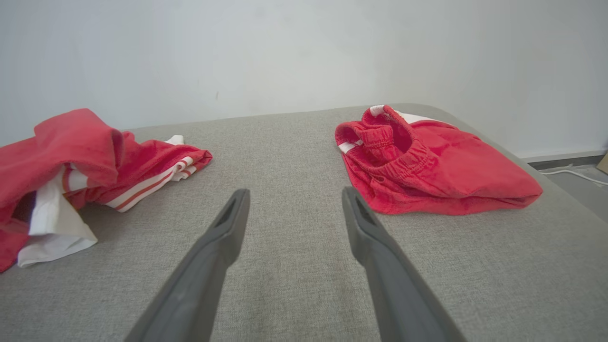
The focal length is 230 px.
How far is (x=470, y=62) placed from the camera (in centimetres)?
53.9

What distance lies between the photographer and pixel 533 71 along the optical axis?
56.4cm

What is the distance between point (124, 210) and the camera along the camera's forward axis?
21.0cm

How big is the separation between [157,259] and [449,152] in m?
0.280

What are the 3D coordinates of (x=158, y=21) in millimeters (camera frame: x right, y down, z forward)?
(-281, -290, 440)

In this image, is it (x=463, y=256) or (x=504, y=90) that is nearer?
(x=463, y=256)

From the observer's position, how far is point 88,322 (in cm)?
14.2

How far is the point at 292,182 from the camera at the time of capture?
0.775 feet

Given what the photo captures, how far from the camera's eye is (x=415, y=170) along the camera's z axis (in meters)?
0.188

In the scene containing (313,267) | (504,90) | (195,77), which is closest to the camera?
(313,267)

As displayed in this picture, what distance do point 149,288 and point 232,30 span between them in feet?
1.560

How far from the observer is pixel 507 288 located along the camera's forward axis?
0.503 ft

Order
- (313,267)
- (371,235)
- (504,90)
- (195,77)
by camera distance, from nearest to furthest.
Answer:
1. (371,235)
2. (313,267)
3. (195,77)
4. (504,90)

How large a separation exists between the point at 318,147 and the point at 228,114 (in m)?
0.352

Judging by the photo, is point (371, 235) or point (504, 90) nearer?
point (371, 235)

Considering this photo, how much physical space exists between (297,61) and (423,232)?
17.42 inches

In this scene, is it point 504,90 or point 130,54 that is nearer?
point 130,54

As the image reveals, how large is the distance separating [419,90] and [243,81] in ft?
1.384

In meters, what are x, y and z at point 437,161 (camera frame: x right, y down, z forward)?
(0.109, -0.007, 0.187)

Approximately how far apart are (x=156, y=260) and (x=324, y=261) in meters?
0.127

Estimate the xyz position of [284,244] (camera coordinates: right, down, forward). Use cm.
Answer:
(-1.4, 5.8, 18.2)

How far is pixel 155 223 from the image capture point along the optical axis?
199 mm

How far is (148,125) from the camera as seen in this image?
55.0 centimetres
